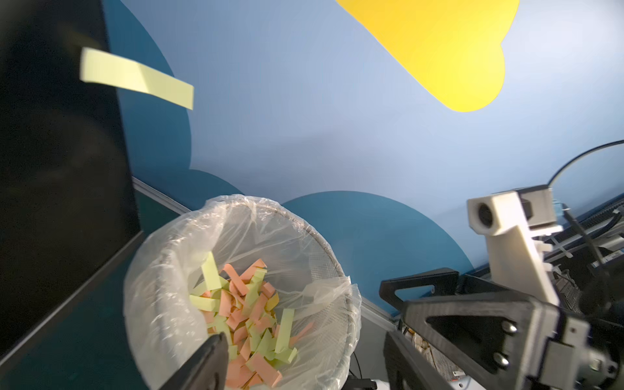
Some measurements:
Q: Should the hand be moved left or right to match up with the pale yellow-green sticky note at [105, 68]?
A: Left
Q: What is the lateral distance, with direction, from the gripper tips to the green sticky note at [289, 312]? (Unit: cm)
A: 3.3 cm to the left
Q: How much reach is still needed along the approach axis to get level with the green sticky note at [289, 312]? (Unit: cm)
A: 19.7 cm
